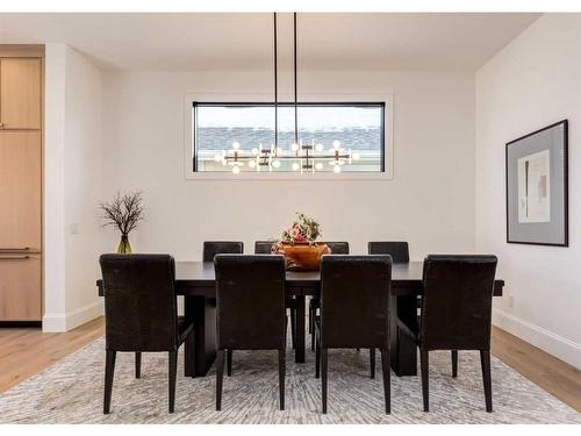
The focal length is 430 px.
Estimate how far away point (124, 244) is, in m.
4.758
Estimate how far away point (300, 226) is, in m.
3.191
